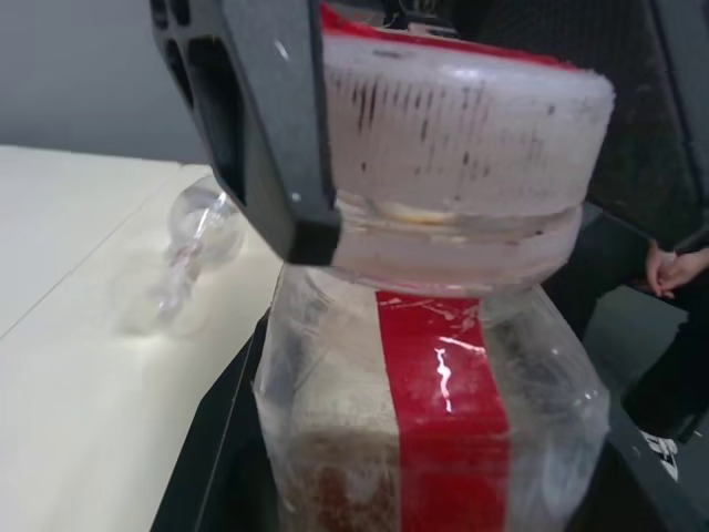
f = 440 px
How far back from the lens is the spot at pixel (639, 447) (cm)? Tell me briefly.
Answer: Depth: 6.1 cm.
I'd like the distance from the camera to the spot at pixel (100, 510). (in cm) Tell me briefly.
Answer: Looks like 22.1 cm.
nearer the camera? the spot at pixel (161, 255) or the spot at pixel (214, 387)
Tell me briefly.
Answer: The spot at pixel (214, 387).
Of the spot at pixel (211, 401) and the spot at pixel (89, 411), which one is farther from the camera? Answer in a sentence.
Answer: The spot at pixel (89, 411) is the farther one.
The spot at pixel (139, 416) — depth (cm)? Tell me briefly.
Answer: About 26.8 cm from the camera.
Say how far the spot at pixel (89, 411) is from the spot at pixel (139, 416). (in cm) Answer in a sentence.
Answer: They're about 3.1 cm apart.
